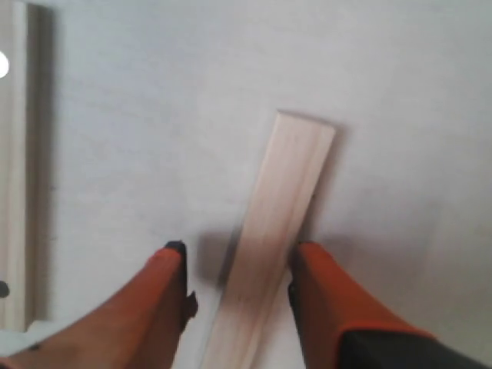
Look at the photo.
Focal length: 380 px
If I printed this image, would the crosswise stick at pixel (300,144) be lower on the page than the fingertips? No
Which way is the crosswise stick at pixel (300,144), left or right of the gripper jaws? Right
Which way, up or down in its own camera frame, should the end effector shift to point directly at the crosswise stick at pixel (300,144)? Up
